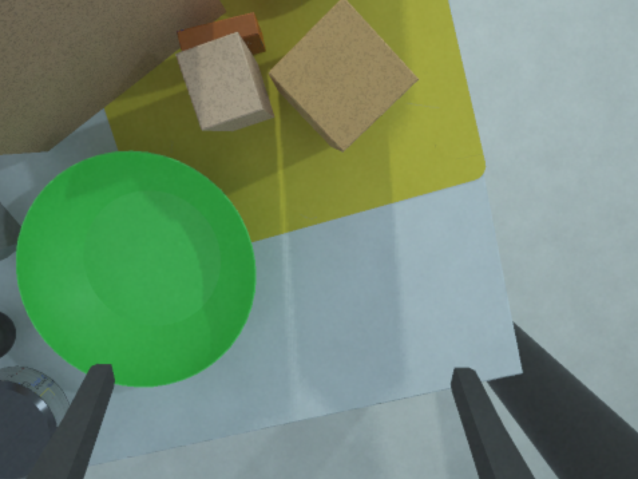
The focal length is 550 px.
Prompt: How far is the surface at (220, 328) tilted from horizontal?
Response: approximately 53°

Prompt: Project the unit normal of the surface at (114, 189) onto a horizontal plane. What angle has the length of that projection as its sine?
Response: approximately 42°

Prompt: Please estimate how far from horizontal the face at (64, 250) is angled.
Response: approximately 44°

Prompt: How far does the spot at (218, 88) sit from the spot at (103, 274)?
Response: approximately 21.4 centimeters

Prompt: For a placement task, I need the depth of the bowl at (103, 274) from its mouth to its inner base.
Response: approximately 4.4 centimeters

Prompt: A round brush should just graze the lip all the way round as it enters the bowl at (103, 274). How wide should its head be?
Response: approximately 16.8 centimeters

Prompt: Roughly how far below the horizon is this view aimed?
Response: approximately 79°

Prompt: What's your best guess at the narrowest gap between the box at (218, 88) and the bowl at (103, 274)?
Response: approximately 3.2 centimeters

